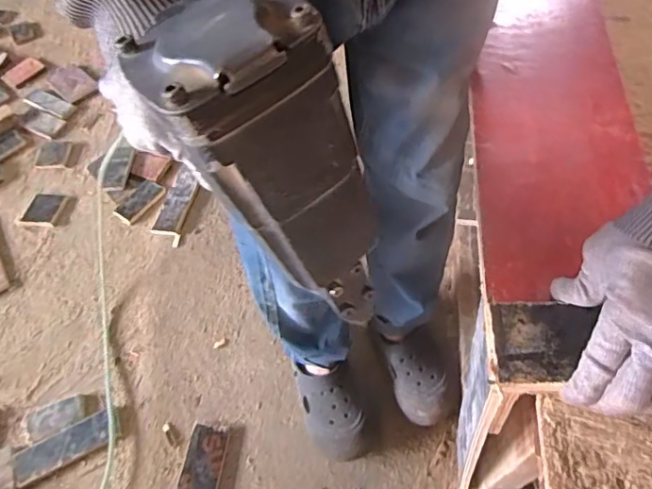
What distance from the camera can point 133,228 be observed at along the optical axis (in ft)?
4.420

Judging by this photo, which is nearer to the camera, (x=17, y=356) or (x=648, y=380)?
(x=648, y=380)

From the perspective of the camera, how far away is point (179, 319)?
1.194 metres

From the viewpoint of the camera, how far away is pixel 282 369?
3.588 ft

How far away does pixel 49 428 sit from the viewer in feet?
3.619

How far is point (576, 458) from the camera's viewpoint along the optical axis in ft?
1.183

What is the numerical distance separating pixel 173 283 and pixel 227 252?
13.6 cm

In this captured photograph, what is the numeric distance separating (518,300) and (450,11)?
0.258 meters

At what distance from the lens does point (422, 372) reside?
981 mm

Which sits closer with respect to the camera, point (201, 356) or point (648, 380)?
point (648, 380)

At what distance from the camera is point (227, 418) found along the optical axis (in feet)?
3.472

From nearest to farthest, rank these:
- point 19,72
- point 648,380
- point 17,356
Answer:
point 648,380 < point 17,356 < point 19,72

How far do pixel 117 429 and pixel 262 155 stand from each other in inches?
39.19

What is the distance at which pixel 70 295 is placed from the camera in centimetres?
126.4

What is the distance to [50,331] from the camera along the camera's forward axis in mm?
1226

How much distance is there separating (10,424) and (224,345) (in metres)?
0.420

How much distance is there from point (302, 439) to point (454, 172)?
0.607m

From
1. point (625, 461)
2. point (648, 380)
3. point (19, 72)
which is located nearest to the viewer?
point (648, 380)

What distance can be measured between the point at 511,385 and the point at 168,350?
2.999 feet

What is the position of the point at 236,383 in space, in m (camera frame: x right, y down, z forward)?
(-0.170, 0.274, 1.098)

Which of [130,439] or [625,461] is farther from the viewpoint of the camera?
[130,439]

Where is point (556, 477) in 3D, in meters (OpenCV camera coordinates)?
(0.158, 0.158, 0.357)

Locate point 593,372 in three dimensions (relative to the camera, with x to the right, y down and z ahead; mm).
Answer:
(173, 82, 333)
